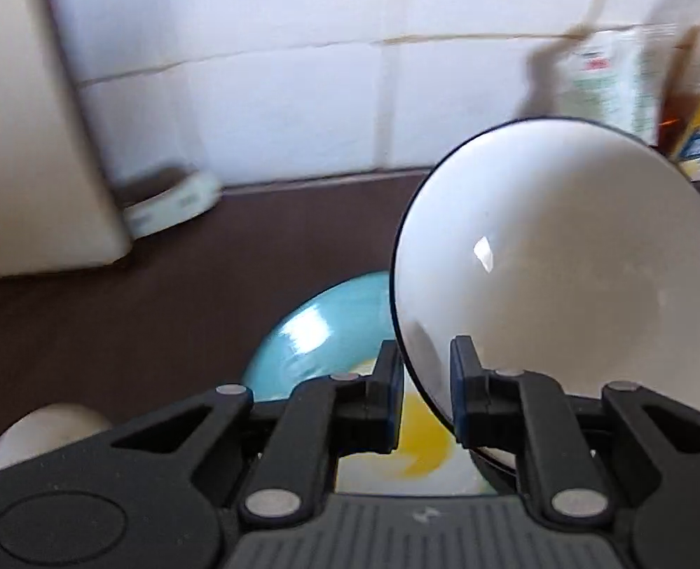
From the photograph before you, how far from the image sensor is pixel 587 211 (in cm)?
15.8

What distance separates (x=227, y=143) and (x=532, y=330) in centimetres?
30.4

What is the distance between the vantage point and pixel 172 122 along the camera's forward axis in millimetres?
365

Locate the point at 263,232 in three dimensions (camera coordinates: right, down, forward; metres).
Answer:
(-0.067, -0.039, 0.402)

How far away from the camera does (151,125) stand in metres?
0.36

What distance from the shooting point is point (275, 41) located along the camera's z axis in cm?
31.8

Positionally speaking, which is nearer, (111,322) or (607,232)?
(607,232)

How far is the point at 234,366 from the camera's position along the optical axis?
35.2 centimetres

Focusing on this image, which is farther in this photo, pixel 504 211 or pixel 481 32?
pixel 481 32

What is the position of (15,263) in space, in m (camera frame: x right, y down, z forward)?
(-0.281, -0.010, 0.373)

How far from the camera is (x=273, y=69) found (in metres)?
0.34

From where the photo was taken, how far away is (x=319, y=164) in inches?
16.85

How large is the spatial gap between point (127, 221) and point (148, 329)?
80 mm

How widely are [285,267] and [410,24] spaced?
0.19m

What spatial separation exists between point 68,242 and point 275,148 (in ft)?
0.60

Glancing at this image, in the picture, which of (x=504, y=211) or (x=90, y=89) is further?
(x=90, y=89)

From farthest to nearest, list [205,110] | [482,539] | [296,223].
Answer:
[296,223] > [205,110] > [482,539]

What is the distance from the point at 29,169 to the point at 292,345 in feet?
0.71

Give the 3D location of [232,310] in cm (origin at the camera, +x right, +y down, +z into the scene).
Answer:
(-8.4, 2.0, 37.1)

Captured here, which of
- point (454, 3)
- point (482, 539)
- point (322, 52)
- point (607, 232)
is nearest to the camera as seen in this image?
point (482, 539)

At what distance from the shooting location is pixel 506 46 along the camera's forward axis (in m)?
0.34

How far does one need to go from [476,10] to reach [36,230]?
1.178ft

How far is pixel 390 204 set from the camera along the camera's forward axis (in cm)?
41.6
